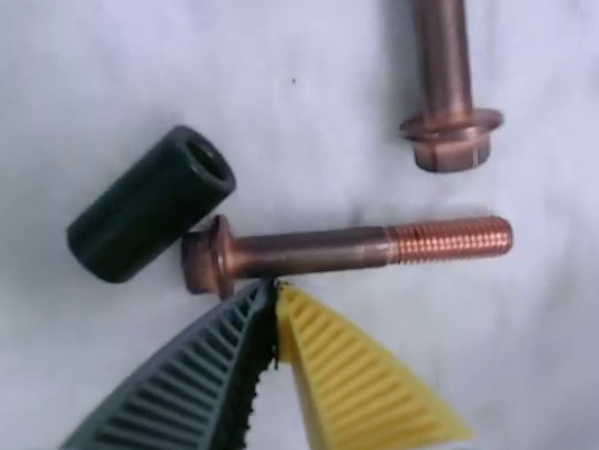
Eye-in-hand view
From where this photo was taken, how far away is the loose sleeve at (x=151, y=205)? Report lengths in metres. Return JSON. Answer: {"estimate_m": 0.107}
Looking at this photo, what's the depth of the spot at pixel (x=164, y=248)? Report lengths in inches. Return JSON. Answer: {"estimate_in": 4.5}
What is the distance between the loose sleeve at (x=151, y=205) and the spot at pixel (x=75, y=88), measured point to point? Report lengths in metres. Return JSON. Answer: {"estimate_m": 0.032}
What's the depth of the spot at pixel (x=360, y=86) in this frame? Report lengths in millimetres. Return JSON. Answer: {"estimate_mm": 111}
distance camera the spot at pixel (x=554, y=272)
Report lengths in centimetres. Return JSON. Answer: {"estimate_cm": 13.0}
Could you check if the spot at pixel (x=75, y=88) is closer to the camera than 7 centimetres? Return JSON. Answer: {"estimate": false}
